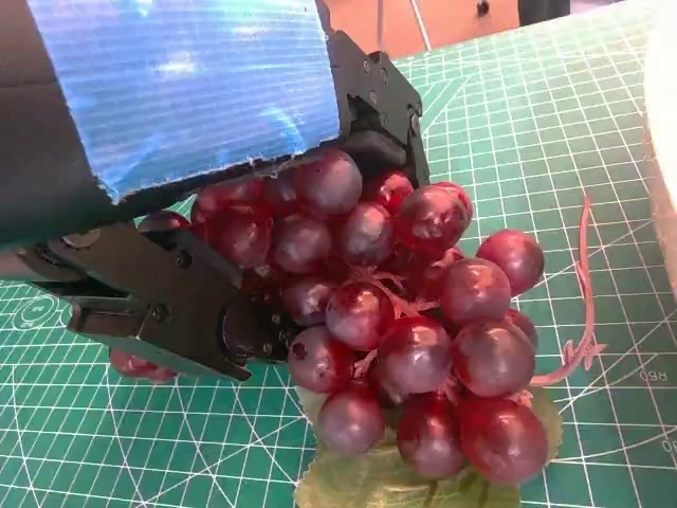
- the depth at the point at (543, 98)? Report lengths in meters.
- 0.203 m.
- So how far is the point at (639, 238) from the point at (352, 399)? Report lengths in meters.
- 0.115 m.
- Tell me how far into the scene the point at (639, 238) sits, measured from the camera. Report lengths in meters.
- 0.140 m.
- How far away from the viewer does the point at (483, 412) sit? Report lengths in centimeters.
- 8.8 cm.
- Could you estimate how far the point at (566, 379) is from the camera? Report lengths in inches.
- 4.7 in.
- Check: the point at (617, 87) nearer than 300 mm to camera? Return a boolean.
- True
